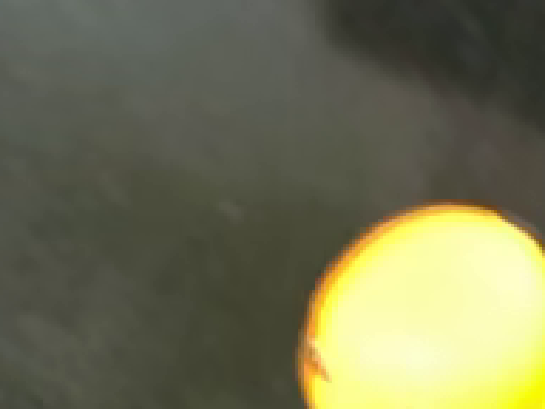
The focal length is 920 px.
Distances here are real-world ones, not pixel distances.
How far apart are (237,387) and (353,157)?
112mm

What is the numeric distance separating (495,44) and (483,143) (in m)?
0.054

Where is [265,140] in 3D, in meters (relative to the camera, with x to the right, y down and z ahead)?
(-0.001, -0.028, 0.429)

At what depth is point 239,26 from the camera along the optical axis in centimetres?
46.9

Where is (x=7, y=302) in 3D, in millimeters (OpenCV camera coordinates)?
(-110, 44, 427)

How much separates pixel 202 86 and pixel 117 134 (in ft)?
0.147

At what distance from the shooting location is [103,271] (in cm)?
41.9

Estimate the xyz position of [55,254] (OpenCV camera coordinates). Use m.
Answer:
(-0.091, 0.023, 0.432)

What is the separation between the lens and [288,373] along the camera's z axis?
0.367m

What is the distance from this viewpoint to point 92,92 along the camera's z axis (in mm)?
475

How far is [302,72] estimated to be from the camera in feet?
1.453

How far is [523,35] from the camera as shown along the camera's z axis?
41.4 cm

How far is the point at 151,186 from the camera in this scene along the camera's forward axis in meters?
0.435

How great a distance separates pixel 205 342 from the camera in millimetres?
386

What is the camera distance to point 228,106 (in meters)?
0.446

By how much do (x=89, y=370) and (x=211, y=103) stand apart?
0.135 metres
